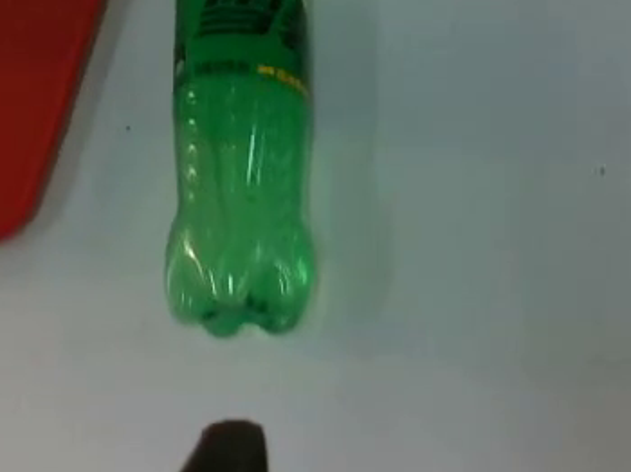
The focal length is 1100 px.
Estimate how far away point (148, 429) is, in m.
0.465
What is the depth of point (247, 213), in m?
0.440
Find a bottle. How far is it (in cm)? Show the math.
Pixel: (238, 254)
Edge pixels: (175, 85), (307, 85)
Size in pixels = 307 - 175 = 132 px
Actual size: about 5.7 cm
Depth = focal length * actual size / size in pixels = 1100 * 5.7 / 132 = 47.5 cm
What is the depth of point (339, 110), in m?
0.512
